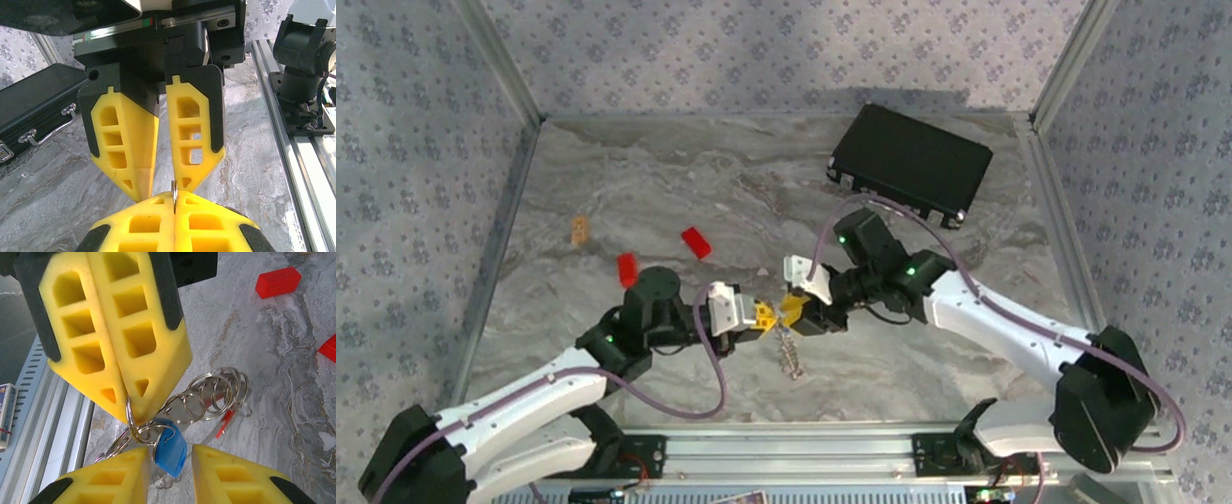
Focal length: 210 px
Is the red-orange key at column 226, row 422 less than 40 centimeters from the gripper's fingertips? Answer yes or no.
Answer:
Yes
